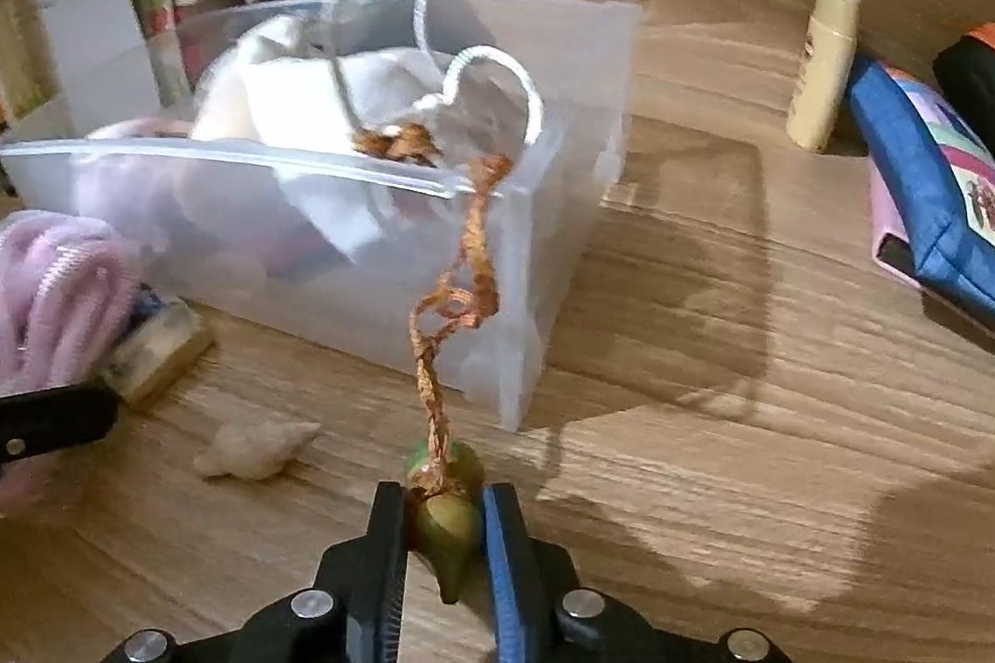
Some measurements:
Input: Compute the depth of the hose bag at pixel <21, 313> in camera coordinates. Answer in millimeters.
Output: 145 mm.
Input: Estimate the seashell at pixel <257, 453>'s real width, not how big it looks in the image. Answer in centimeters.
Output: 1.6 cm.
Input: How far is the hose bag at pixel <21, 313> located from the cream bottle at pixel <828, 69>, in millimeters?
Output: 384 mm.
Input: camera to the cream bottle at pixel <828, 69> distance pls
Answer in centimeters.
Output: 19.8 cm.
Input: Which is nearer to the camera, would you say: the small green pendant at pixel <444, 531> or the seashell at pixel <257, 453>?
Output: The small green pendant.
